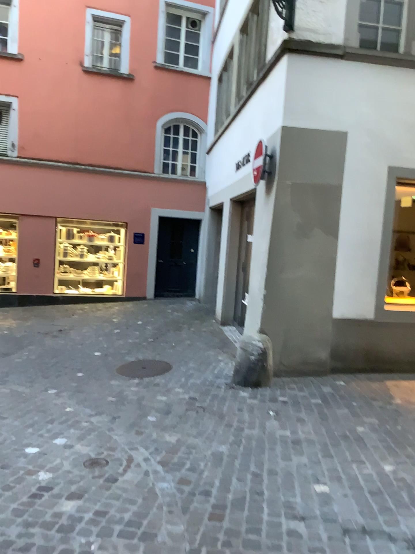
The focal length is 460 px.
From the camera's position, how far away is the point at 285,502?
2.68m

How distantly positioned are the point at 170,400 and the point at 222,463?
1.36m

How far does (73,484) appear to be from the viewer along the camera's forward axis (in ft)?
9.07

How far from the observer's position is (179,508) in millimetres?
2590

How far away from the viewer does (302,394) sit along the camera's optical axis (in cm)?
472

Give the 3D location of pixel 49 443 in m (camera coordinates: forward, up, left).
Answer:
(3.37, -1.26, 1.14)

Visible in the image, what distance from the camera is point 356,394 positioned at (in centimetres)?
475

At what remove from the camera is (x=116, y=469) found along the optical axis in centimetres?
300

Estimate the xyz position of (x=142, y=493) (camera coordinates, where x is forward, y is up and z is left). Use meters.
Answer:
(2.72, -1.31, 0.38)

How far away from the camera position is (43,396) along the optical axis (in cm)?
447

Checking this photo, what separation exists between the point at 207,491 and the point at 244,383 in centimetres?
216

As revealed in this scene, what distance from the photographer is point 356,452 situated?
3.36 metres

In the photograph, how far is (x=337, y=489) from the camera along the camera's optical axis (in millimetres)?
2836

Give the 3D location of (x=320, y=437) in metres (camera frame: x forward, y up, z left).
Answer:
(3.62, -1.30, -0.89)
